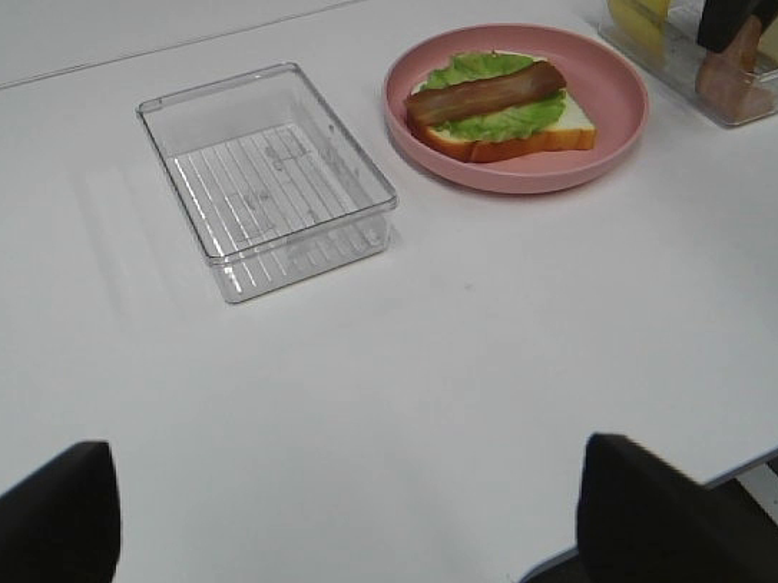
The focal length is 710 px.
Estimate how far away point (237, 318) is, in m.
0.466
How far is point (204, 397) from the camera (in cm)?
42.6
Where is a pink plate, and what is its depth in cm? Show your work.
Pixel: (605, 85)
Edges: (384, 108), (646, 108)
Apparent span = 646 - 384 = 262 px
Physical span ≈ 20.3 cm
Depth = focal length · physical span / apparent span = 710 · 20.3 / 262 = 55.0 cm
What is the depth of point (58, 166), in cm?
57.5
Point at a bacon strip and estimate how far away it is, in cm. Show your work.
Pixel: (430, 106)
Edges: (409, 112), (562, 75)
Apparent span = √((562 - 409)² + (112 - 75)²) = 157 px
Physical span ≈ 12.8 cm
Depth = focal length · physical span / apparent span = 710 · 12.8 / 157 = 57.9 cm
